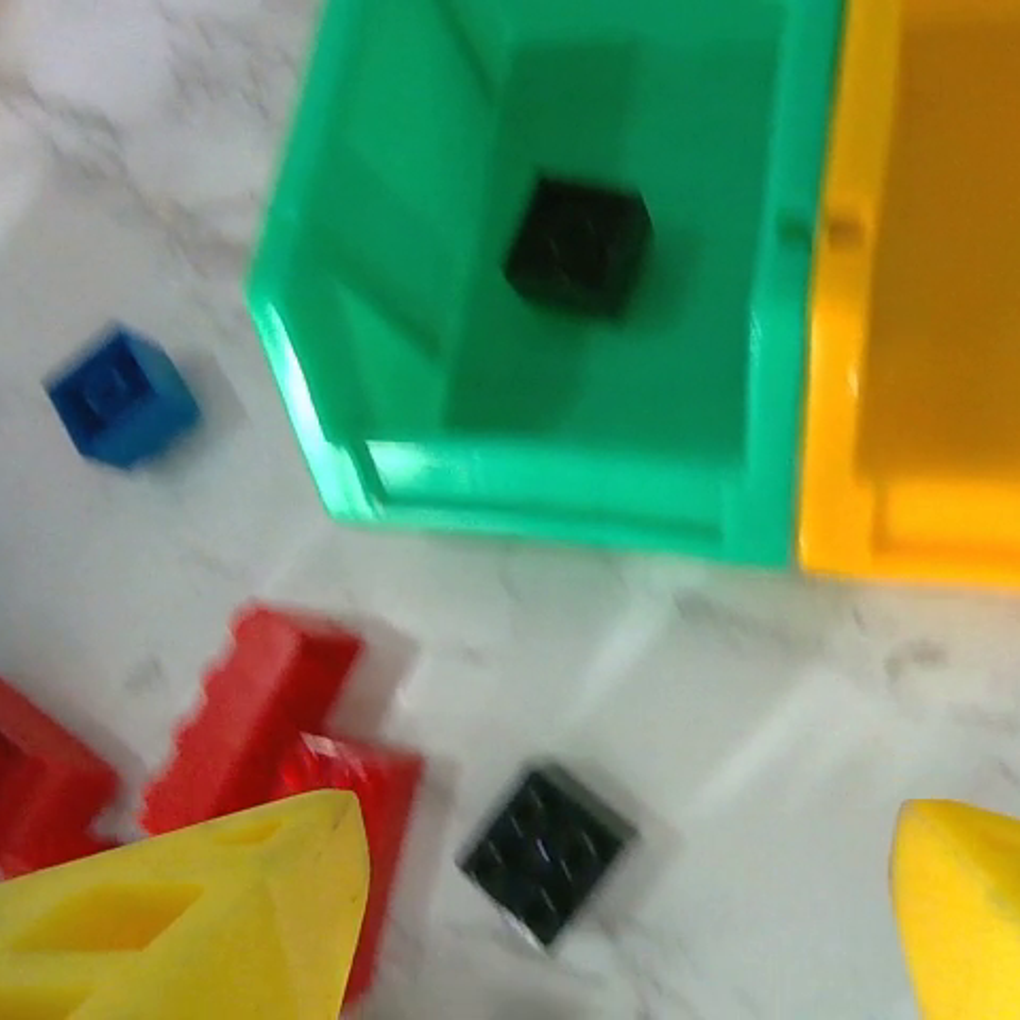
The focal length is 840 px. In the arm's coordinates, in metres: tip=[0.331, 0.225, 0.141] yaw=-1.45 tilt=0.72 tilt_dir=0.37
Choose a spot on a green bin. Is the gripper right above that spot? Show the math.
Green bin: at (540, 494)
Going straight down, the gripper lands at: (739, 785)
Error right in the image ≈ -0.041 m
Error up in the image ≈ 0.067 m
Image right, in the arm's axes = (cos(yaw), sin(yaw)) = (cos(-1.45), sin(-1.45)) = (0.121, -0.993)
Image up, in the arm's axes = (-sin(yaw), cos(yaw)) = (0.993, 0.121)
Move = error right * image right + error up * image up = -0.041 * (0.121, -0.993) + 0.067 * (0.993, 0.121) = (0.062, 0.049) m
Target = tip + move = (0.331, 0.225) + (0.062, 0.049) = (0.393, 0.274) m
Length of the move = sqrt(0.062^2 + 0.049^2) = 0.079 m
Lined up (within 0.02 m)? 0.079 >= 0.02, so no
